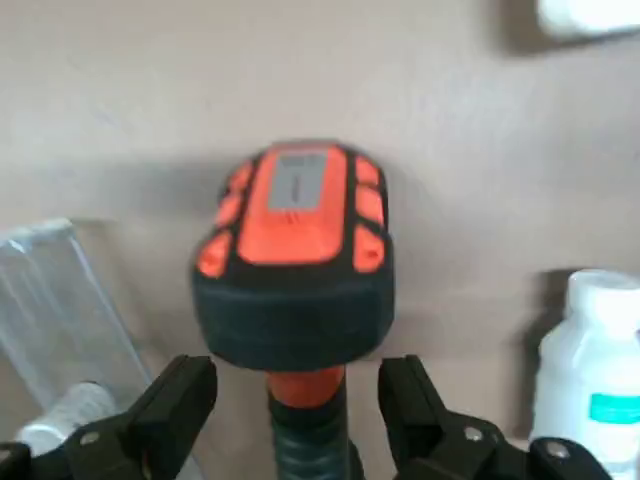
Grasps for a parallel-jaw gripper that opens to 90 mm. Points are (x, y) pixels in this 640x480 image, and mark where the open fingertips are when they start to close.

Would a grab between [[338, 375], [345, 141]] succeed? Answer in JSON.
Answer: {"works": true}

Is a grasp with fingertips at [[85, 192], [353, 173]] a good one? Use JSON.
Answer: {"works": false, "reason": "misses"}

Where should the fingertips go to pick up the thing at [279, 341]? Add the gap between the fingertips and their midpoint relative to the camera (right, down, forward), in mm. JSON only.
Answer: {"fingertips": [[179, 240], [426, 239]], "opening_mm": 76, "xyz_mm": [-7, -1, 118]}

